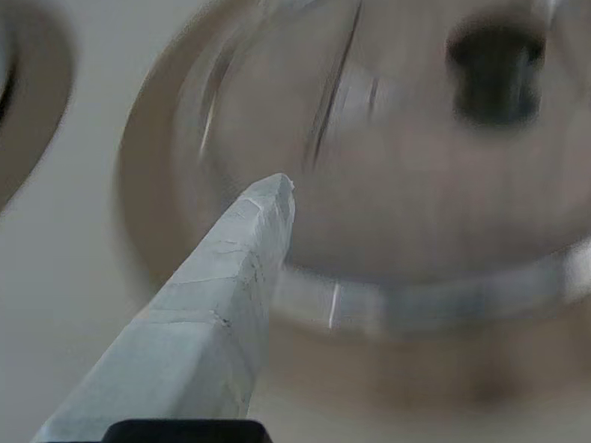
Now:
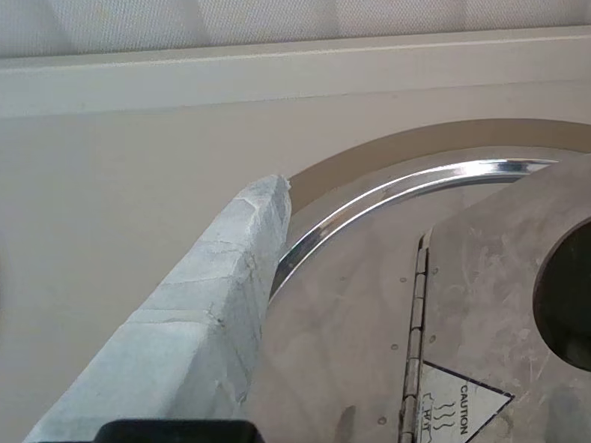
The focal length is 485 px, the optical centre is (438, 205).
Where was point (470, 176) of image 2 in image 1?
out of view
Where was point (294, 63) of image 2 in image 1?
out of view
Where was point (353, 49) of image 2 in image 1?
out of view
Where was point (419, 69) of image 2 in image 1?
out of view
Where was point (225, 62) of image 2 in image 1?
out of view
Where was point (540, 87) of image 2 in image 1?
out of view
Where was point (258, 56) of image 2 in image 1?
out of view
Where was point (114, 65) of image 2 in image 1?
out of view
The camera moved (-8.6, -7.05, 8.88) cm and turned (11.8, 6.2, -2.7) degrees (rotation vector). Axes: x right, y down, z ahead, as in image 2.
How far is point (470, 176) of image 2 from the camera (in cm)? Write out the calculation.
Match in image 1: out of view, so can't triangulate
Depth by eye ≈ 22.3 cm
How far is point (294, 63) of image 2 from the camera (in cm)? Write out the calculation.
Match in image 1: out of view, so can't triangulate
Depth by eye ≈ 27.2 cm
